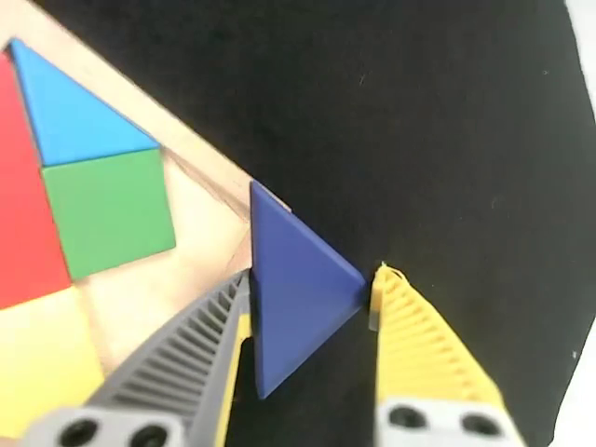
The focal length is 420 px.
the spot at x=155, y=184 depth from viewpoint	14.9 cm
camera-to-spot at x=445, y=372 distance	8.7 cm
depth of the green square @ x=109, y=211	14.1 cm
